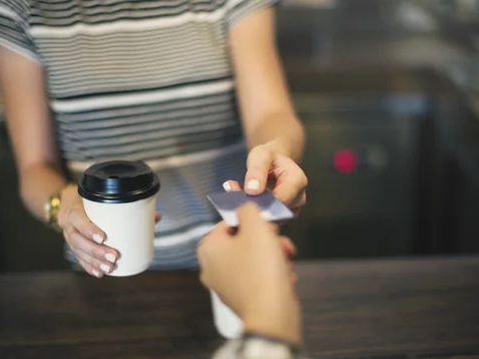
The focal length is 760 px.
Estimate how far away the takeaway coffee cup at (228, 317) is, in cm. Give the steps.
Endpoints: (209, 293), (243, 328)
Physical size ≈ 6.1 cm
Size in pixels = √((243 - 209)² + (328 - 293)²) = 49 px
Depth = focal length · physical size / size in pixels = 760 · 6.1 / 49 = 94.6 cm
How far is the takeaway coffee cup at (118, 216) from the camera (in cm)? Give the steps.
Endpoints: (118, 160), (118, 277)
Physical size ≈ 12.9 cm
Size in pixels = 277 - 160 = 117 px
Depth = focal length · physical size / size in pixels = 760 · 12.9 / 117 = 83.8 cm
